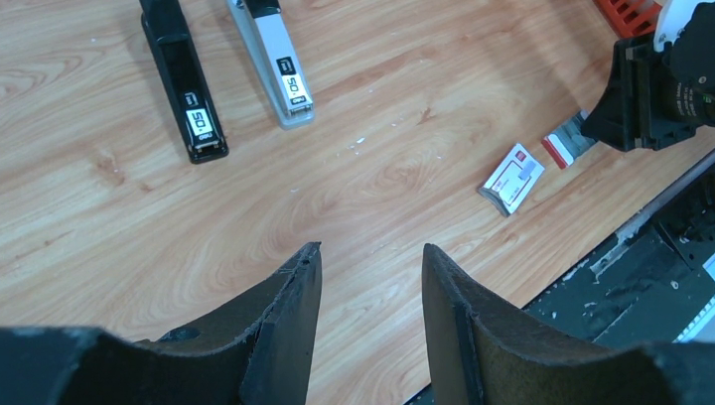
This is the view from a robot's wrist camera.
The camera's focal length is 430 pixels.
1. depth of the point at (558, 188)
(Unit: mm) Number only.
439
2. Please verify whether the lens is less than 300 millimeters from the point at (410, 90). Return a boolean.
false
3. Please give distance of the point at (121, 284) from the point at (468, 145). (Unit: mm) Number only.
327
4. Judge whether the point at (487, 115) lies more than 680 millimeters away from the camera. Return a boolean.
false
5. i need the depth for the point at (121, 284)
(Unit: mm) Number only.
326
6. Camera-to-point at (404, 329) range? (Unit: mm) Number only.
364
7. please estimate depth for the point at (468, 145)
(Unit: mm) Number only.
427
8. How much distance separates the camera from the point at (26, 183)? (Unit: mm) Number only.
329
